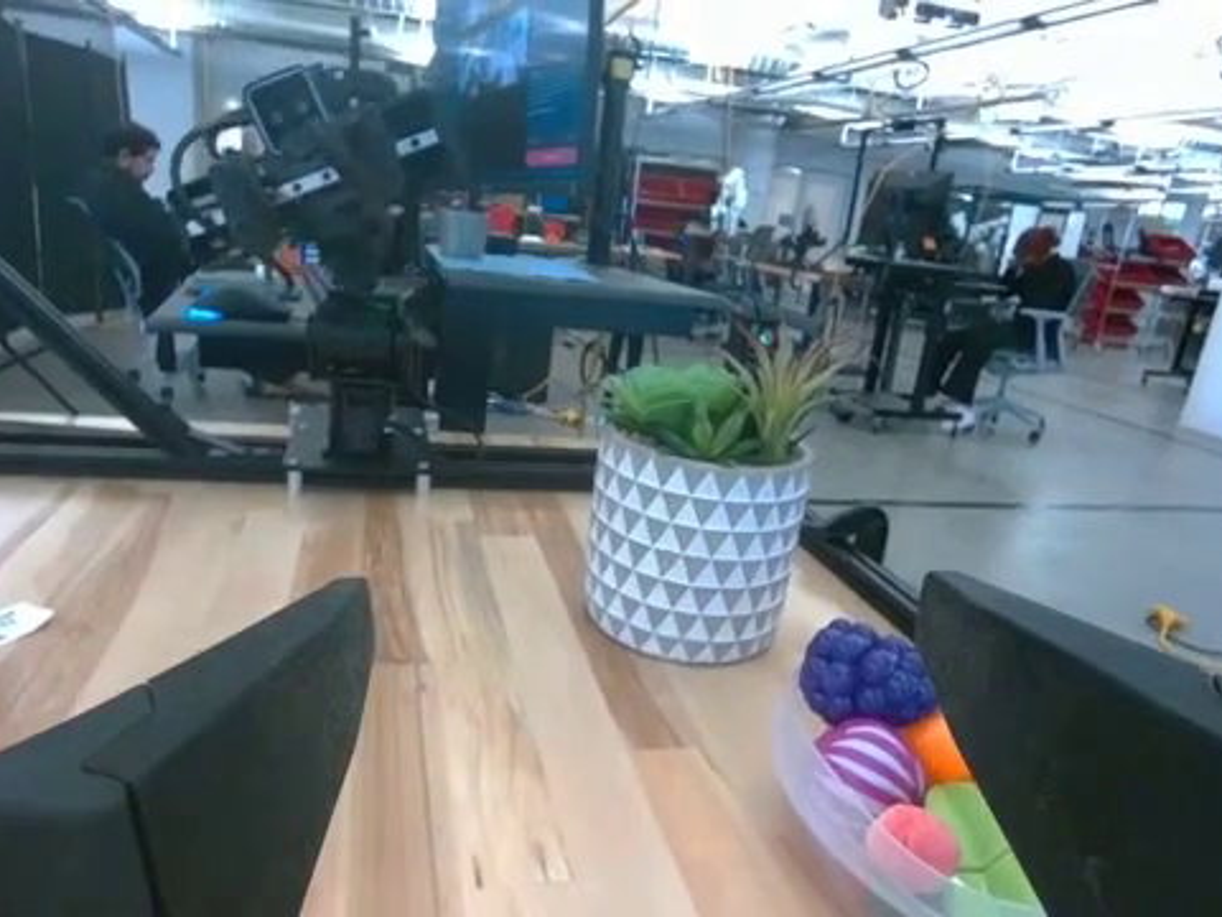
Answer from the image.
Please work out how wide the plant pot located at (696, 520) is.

About 12.1 centimeters.

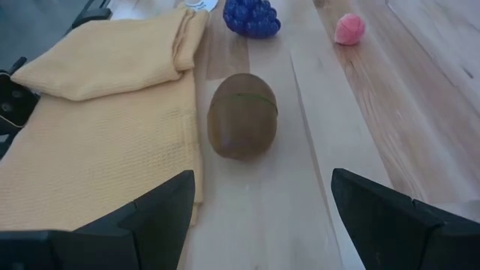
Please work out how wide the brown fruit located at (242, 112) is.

About 4.8 centimeters.

